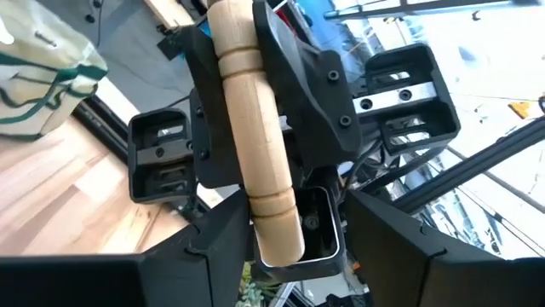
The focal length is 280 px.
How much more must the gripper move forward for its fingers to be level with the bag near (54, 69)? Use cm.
24.2 cm.

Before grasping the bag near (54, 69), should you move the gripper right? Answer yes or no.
No.

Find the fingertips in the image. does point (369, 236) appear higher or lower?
Lower.

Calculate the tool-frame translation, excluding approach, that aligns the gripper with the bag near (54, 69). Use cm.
Left 27.3 cm, then up 4.1 cm.

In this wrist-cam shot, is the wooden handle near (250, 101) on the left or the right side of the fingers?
Left.

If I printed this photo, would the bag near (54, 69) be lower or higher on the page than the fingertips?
Higher.

